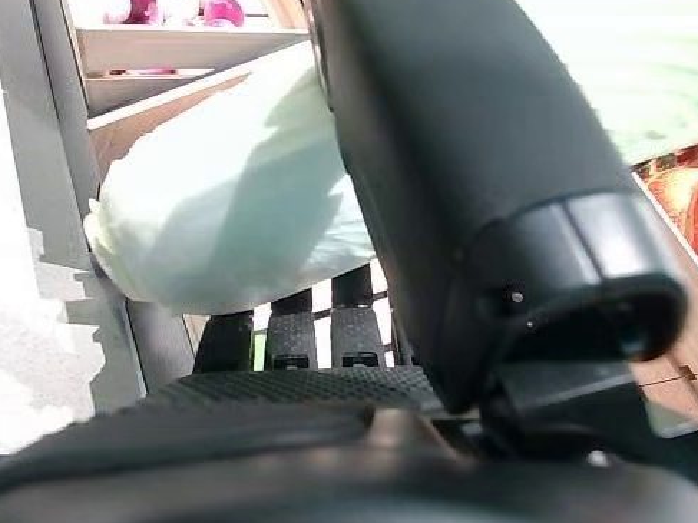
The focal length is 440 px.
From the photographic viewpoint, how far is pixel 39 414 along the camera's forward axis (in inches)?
26.27

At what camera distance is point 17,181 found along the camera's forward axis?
2.670 ft

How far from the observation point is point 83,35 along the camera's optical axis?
0.482 m

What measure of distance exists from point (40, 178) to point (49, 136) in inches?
4.70

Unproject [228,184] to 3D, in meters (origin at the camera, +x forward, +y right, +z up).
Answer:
(0.114, -0.032, 0.021)

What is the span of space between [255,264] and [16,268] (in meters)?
0.834

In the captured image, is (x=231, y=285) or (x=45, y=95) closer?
(x=231, y=285)

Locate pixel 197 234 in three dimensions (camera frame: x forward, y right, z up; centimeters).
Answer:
(11.8, -4.2, 0.8)

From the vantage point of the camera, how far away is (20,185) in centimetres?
81.4

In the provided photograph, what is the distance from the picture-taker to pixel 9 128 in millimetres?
854

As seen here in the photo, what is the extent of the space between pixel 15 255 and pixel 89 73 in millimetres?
413

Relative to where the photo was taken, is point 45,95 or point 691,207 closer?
point 691,207

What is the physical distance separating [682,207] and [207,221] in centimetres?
47.1

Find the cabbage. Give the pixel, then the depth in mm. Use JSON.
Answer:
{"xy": [227, 215], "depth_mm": 116}

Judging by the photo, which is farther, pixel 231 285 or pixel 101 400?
pixel 101 400

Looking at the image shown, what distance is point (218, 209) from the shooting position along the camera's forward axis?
0.380 feet

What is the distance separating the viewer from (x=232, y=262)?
4.75 inches

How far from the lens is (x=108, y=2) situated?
535mm
